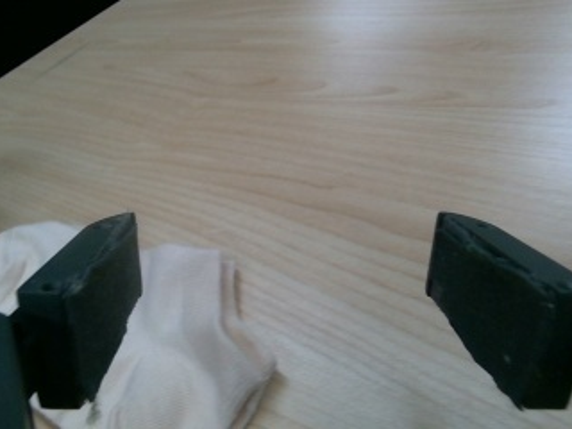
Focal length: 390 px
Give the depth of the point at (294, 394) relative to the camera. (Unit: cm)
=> About 14.2 centimetres.
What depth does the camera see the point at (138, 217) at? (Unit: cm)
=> About 22.4 centimetres.
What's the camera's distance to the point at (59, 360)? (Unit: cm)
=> About 6.3 centimetres.
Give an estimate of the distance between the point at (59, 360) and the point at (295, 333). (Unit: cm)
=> About 10.6 centimetres.
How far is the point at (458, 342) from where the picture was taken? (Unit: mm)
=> About 145 millimetres.
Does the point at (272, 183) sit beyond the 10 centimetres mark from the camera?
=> Yes.
